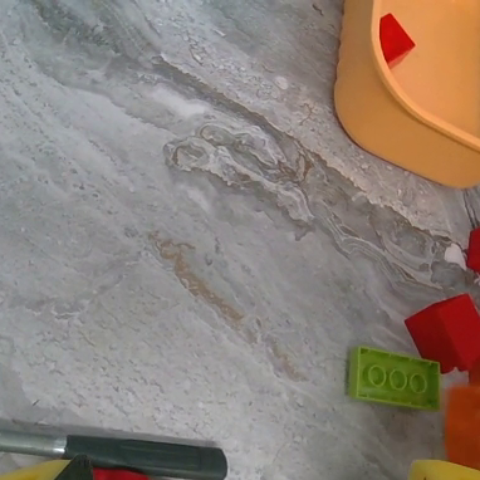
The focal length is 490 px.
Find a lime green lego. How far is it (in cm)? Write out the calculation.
Location: (386, 377)
Opposite edges: (391, 403), (399, 355)
Size in the image = sqrt((399 - 391)^2 + (403 - 355)^2) = 49 px
Actual size ≈ 3.1 cm
Depth = focal length * actual size / size in the image = 490 * 3.1 / 49 = 31.0 cm
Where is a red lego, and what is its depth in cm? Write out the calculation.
Location: (450, 333)
Opposite edges: (435, 304), (467, 370)
Size in the image = sqrt((467 - 435)^2 + (370 - 304)^2) = 73 px
Actual size ≈ 4.5 cm
Depth = focal length * actual size / size in the image = 490 * 4.5 / 73 = 30.2 cm
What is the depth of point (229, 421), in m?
0.27
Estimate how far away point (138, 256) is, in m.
0.27
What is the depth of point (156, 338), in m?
0.27
